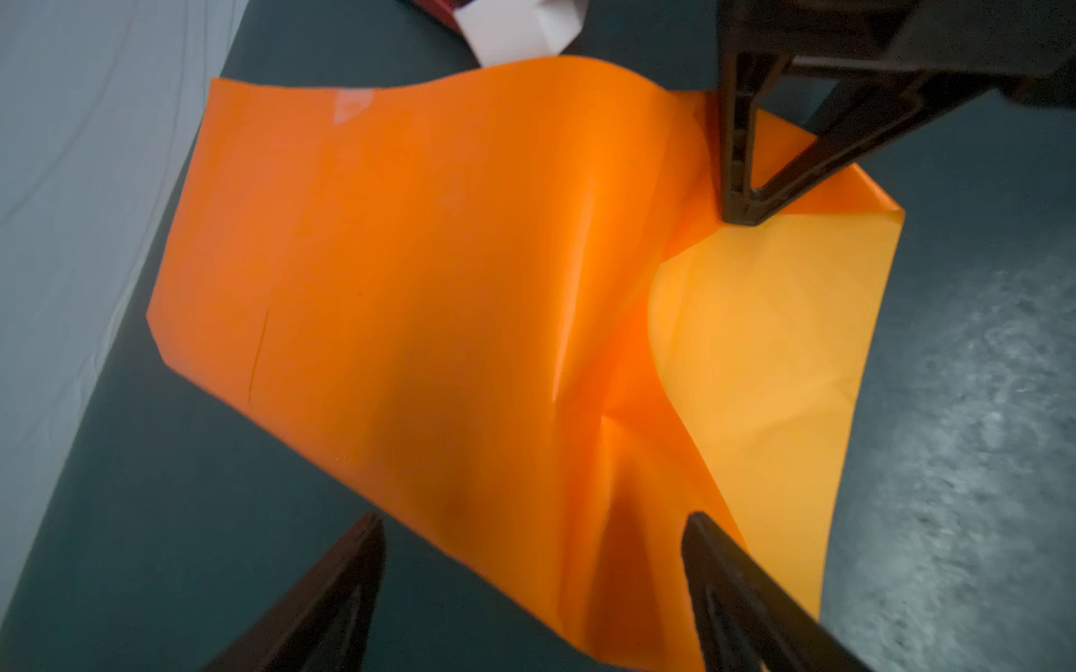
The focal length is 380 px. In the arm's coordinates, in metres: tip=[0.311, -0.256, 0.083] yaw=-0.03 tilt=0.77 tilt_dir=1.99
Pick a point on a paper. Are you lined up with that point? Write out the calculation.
Paper: at (408, 262)
Going straight down, the gripper lands at: (596, 489)
Error right in the picture ≈ -0.045 m
Error up in the picture ≈ 0.077 m
Picture right, in the arm's axes = (cos(yaw), sin(yaw)) = (cos(-0.03), sin(-0.03)) = (1.000, -0.030)
Picture up, in the arm's axes = (-sin(yaw), cos(yaw)) = (0.030, 1.000)
Move = error right × picture right + error up × picture up = -0.045 × (1.000, -0.030) + 0.077 × (0.030, 1.000) = (-0.043, 0.078) m
New position = tip + move = (0.311, -0.256) + (-0.043, 0.078) = (0.268, -0.178) m
Length of the move = √((-0.043)² + 0.078²) = 0.089 m
Lined up (within 0.02 m)? 0.089 ≥ 0.02, so no
